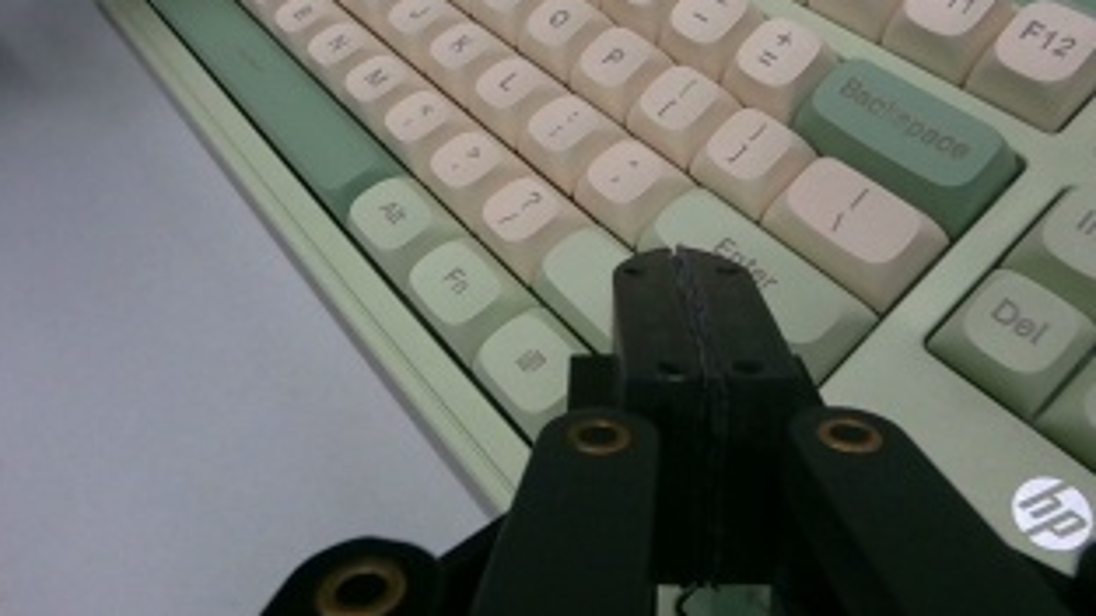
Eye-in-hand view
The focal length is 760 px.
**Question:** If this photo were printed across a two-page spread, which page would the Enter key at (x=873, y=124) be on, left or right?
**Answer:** Right.

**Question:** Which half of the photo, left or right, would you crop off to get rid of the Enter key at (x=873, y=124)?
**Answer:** Right.

